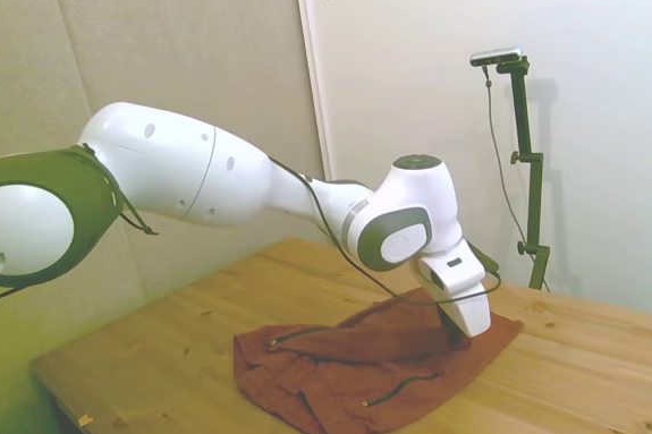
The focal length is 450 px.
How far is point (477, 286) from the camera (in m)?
0.626
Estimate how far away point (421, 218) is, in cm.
58.7
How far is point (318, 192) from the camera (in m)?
0.649
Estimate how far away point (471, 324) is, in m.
0.624
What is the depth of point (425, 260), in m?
0.647
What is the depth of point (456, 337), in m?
0.743
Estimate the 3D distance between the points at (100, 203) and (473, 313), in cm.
47.8
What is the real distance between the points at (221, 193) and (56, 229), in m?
0.148
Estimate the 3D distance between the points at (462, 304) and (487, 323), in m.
0.053
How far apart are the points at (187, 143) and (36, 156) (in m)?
0.122
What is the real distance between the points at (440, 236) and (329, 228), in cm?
16.0
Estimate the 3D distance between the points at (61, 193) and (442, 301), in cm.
53.3
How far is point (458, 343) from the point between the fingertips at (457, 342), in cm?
1.1
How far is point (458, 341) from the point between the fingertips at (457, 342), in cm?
1.5
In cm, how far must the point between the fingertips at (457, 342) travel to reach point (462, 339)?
1.7
